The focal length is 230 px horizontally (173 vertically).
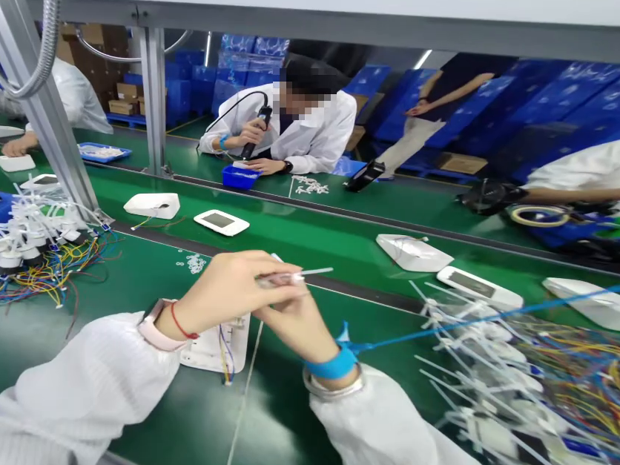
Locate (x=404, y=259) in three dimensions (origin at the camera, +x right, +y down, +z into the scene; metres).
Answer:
(0.186, 0.078, 0.667)

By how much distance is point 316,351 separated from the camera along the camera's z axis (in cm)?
25.5

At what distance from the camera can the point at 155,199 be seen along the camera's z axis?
1.661 ft

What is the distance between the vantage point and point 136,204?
474mm

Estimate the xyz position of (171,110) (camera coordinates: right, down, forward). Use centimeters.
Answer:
(-191.9, -245.7, 291.0)

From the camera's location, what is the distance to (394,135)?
532.7cm

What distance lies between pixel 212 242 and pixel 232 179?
1.025 ft

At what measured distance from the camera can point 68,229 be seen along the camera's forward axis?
0.307 m

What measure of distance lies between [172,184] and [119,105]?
374.8cm

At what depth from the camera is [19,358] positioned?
185 millimetres

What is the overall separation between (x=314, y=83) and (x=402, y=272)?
625 millimetres

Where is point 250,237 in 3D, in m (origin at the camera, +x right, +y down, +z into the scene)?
(-0.138, 0.019, 0.571)

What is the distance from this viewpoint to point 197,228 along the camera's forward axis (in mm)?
520

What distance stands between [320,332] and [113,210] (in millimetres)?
590

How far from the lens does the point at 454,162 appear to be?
16.758ft

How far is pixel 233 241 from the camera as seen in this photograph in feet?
1.775

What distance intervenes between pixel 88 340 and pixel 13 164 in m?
0.868
